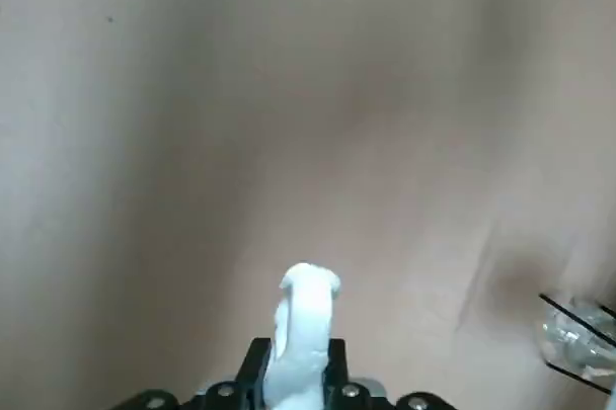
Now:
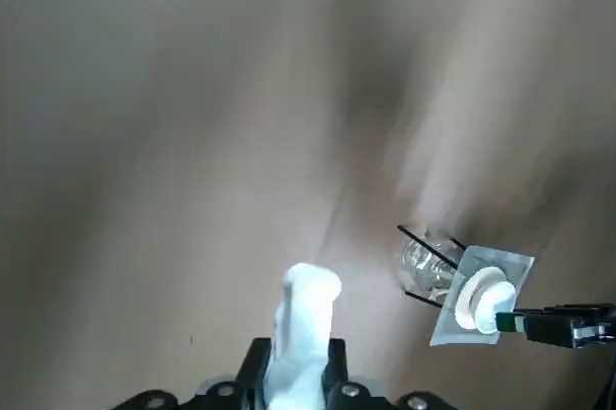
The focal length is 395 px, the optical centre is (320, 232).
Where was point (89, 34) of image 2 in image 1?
[256, 140]
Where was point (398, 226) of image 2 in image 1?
[540, 294]
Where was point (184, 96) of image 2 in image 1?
[333, 185]
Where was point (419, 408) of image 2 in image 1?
on the gripper
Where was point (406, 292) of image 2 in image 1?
[547, 363]
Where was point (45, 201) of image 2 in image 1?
[212, 288]
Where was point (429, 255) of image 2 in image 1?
[578, 328]
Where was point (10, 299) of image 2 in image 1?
[181, 375]
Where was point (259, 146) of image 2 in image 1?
[400, 224]
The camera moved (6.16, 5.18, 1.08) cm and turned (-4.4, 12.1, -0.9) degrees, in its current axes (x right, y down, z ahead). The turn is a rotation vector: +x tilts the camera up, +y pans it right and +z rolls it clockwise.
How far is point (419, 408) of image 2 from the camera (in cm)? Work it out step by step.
Match in image 1: it moves with the camera, so can't triangulate
Depth ≈ 10.0 cm
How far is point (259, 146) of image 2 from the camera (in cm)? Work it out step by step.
Match in image 1: (400, 224)
Lens distortion: small
With the camera's turn undone = (400, 224) rotated by (4.4, -12.1, 0.9) degrees = (316, 194)
Shift in x = 316 - 259 = 57 px
Pixels from centre = 316 - 320 = -4 px
Depth = (focal length * move right - pixels from centre * move ahead) / shift = (395 * 6.16 - (-4) * 1.08) / 57 = (2433.2 - (-4.32)) / 57 = 2437.52 / 57 = 42.8 cm
